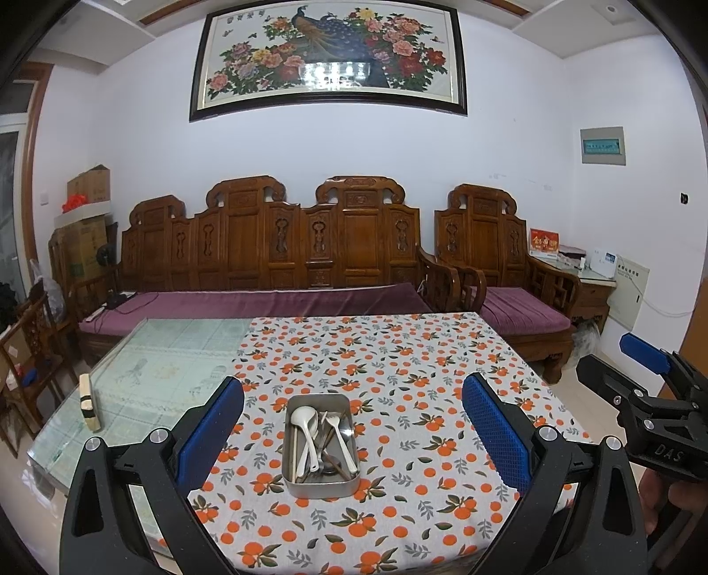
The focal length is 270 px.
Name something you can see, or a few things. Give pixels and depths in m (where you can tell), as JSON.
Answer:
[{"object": "carved wooden sofa", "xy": [275, 248], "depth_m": 1.531}, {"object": "glass-topped table", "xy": [168, 354]}, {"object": "armchair", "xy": [509, 266], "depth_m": 1.595}, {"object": "small wooden block", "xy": [90, 405]}, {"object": "orange-print tablecloth", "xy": [398, 376], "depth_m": 0.656}, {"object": "white fork", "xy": [343, 445], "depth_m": 0.446}]

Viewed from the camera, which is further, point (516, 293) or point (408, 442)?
point (516, 293)

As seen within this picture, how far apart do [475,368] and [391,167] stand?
1278 millimetres

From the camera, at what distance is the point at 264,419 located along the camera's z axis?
0.509 m

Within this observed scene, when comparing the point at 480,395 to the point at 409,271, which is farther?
the point at 409,271

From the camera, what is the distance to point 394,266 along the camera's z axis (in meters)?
1.578

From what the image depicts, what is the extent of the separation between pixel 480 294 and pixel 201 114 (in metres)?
1.937

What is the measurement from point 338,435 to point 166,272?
1669 millimetres

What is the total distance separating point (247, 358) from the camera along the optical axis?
710 millimetres

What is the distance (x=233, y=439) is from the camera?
449mm

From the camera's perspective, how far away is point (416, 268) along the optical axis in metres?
1.585

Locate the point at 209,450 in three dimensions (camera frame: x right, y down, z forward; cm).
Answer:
(-5.0, 5.2, 7.5)

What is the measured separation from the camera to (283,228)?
4.988ft

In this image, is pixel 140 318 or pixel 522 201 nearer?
pixel 140 318

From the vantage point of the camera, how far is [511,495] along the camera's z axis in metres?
0.318

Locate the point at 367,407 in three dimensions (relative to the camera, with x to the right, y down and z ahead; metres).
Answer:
(0.031, 0.229, 0.555)

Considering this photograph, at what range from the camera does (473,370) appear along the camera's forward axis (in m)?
0.663

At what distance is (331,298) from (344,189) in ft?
2.104
